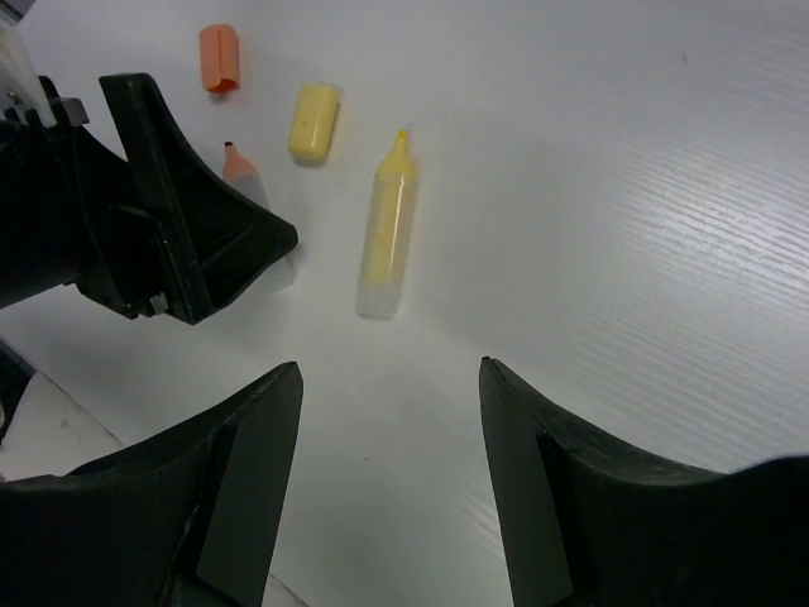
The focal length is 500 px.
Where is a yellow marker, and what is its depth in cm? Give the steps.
Position in the image: (387, 234)
Opposite edges: (375, 319), (404, 129)
Size in the image = √((404 - 375)² + (319 - 129)²) = 192 px
Physical size ≈ 10.5 cm
Distance from the camera = focal length · physical size / size in the image = 500 · 10.5 / 192 = 27.3 cm
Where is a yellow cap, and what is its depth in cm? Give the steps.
Position in the image: (314, 122)
Opposite edges: (304, 164), (323, 84)
Size in the image = √((323 - 304)² + (164 - 84)²) = 82 px
Physical size ≈ 4.7 cm
Distance from the camera = focal length · physical size / size in the image = 500 · 4.7 / 82 = 28.7 cm
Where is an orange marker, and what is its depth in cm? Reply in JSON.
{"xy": [240, 171], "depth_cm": 30.4}
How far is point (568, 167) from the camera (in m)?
0.248
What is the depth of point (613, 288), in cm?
23.7
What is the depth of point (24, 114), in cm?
17.9
